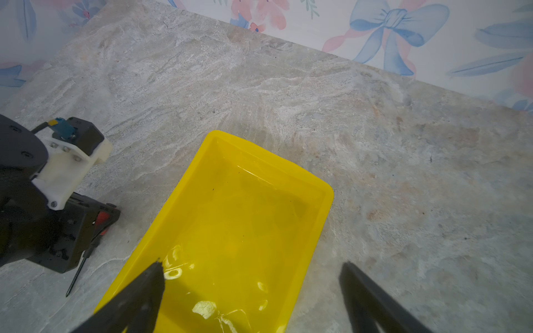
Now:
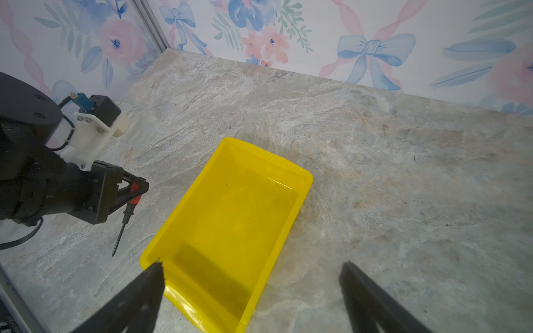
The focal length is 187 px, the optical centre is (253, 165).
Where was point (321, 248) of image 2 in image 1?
[333, 270]
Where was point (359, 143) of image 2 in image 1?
[372, 139]
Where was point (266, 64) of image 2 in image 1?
[258, 28]
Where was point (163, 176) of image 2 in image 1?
[124, 177]
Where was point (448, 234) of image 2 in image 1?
[466, 248]
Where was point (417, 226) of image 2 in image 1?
[436, 240]
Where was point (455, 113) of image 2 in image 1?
[471, 108]
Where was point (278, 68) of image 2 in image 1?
[272, 35]
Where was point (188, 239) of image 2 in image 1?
[165, 266]
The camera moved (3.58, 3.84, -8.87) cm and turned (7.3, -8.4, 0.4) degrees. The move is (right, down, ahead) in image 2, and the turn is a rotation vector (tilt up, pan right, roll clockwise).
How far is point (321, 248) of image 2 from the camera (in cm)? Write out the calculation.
In image 1: (333, 270)
Lens distortion: small, but non-square pixels can throw off triangulation
Depth ≈ 31.2 cm
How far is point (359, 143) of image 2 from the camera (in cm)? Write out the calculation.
In image 1: (372, 139)
Lens distortion: small
Corrected for the turn = (372, 139) rotated by (-7.3, 8.4, -0.4) degrees = (413, 160)
Disparity in x = 413 − 359 = 54 px
Pixels from centre = 413 − 253 = 160 px
Depth = (focal length × move right − pixels from centre × move ahead) / disparity = (187 × 3.58 − 160 × (-8.87)) / 54 = (669.46 − (-1419.2)) / 54 = 2088.66 / 54 = 38.7 cm
